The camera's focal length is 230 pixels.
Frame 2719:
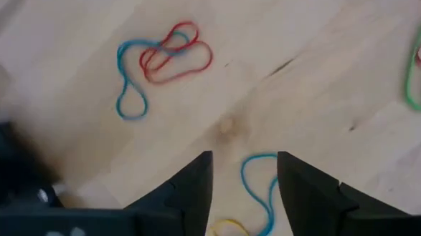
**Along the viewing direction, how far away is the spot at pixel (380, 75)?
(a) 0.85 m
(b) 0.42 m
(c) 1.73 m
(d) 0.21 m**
(d)

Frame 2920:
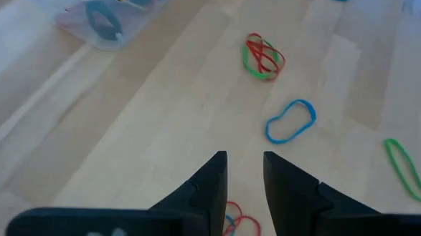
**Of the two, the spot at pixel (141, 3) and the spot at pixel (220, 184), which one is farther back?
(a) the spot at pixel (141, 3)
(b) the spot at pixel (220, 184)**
(a)

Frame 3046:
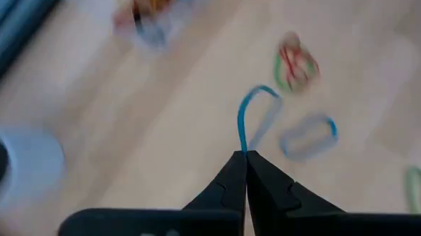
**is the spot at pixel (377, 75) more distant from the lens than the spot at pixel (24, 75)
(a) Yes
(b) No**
(b)

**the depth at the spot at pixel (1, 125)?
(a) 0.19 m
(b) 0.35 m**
(b)

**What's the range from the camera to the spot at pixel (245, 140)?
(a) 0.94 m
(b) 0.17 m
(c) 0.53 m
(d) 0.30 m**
(d)

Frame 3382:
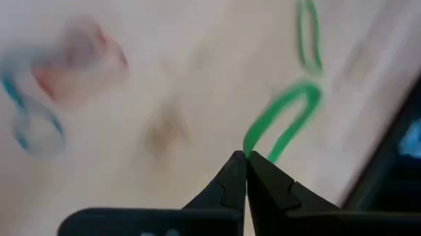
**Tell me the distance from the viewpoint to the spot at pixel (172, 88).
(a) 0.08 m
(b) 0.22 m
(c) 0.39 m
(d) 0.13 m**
(b)

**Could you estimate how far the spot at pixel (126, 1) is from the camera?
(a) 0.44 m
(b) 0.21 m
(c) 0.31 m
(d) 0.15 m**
(b)

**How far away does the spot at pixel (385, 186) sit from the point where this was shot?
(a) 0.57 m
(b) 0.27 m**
(b)

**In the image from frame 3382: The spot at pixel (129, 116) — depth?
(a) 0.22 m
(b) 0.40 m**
(a)

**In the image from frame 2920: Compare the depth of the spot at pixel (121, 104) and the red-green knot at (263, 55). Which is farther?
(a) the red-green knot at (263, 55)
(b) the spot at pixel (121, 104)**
(a)

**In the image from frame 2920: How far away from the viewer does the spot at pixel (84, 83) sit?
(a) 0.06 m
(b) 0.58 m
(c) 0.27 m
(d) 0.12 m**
(c)

